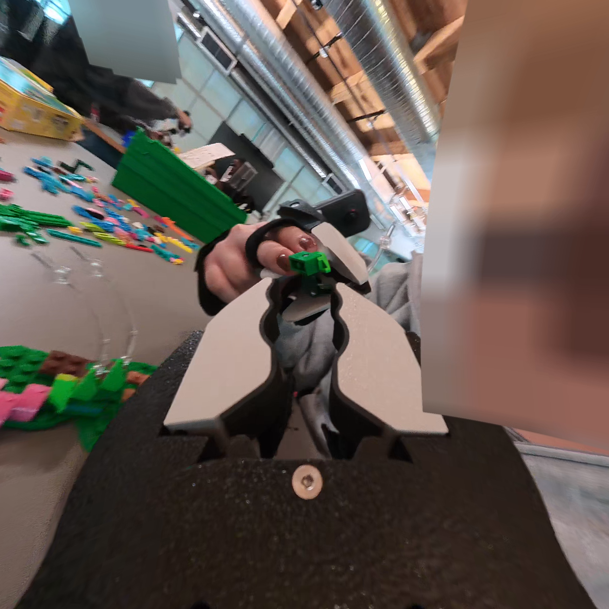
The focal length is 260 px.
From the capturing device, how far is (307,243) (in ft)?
0.55

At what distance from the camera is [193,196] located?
0.60 m

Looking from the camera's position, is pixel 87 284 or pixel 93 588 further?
pixel 87 284

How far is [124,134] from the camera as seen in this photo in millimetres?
1552

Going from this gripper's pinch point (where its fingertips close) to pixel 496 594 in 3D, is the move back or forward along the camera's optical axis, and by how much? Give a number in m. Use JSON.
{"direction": "back", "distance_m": 0.106}

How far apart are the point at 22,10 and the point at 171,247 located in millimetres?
1830

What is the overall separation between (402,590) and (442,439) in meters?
0.03

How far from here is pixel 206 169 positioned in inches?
103.08

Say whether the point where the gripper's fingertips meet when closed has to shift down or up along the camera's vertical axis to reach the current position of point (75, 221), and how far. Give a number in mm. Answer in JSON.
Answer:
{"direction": "up", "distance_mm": 90}

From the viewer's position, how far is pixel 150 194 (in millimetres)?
572

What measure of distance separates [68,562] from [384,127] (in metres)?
5.31

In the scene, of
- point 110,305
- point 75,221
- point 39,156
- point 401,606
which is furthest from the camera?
point 39,156

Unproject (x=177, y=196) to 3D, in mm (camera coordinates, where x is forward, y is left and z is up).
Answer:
(592, 295, 250)

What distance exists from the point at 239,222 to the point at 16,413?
625 mm

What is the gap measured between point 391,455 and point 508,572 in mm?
28

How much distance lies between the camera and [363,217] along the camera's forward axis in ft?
0.88

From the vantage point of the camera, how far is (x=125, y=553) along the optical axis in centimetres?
4.1

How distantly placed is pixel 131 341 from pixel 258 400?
19.2 centimetres

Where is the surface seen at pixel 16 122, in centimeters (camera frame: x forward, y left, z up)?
(40.6, 45.6, 28.9)

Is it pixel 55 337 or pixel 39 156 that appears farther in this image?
pixel 39 156

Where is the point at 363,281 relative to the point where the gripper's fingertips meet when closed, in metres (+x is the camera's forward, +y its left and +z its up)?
(0.002, -0.033, 0.003)

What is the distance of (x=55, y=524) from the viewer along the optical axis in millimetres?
100

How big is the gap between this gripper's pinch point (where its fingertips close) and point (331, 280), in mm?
22

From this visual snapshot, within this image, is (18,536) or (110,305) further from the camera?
(110,305)

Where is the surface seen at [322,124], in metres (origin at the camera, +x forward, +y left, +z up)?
(4.628, -0.325, 3.261)

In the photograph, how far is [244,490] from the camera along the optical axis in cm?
4.8

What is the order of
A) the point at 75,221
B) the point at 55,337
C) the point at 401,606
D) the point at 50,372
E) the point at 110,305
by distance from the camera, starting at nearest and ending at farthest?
the point at 401,606
the point at 50,372
the point at 55,337
the point at 110,305
the point at 75,221
